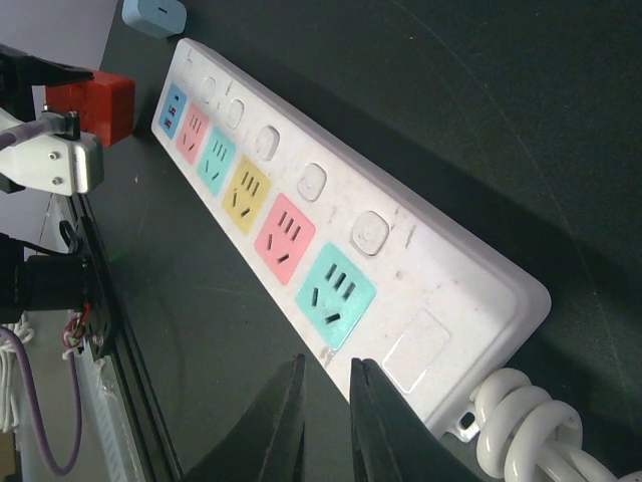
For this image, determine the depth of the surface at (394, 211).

145 millimeters

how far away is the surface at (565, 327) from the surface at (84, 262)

480 millimeters

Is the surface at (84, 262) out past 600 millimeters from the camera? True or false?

false

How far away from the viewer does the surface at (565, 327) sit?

130 millimeters

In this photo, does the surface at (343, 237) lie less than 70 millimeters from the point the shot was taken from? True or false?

false

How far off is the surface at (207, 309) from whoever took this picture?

291 millimeters

